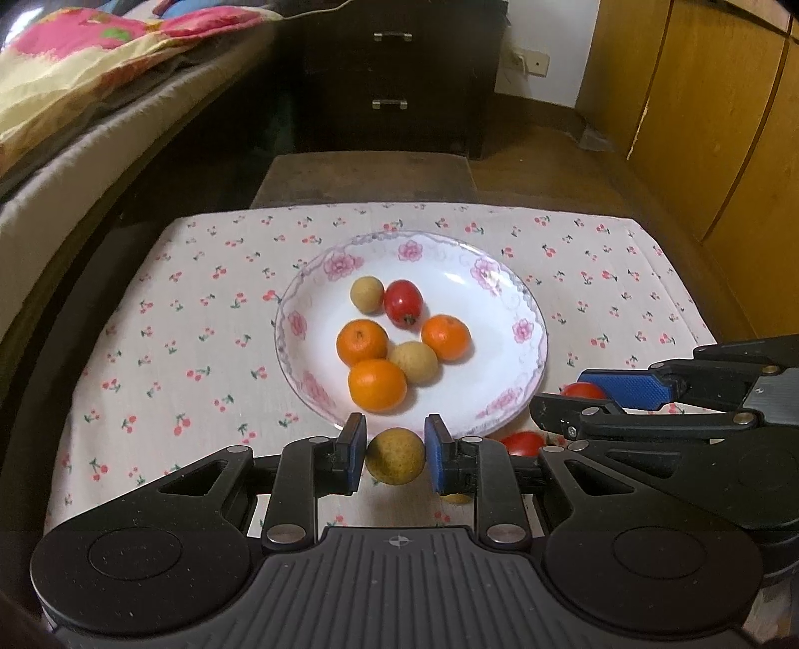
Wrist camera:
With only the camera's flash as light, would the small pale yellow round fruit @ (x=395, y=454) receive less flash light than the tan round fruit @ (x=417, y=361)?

no

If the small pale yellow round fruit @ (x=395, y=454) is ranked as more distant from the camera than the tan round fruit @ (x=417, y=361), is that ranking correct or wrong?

wrong

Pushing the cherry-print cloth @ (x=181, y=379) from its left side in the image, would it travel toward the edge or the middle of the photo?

the middle

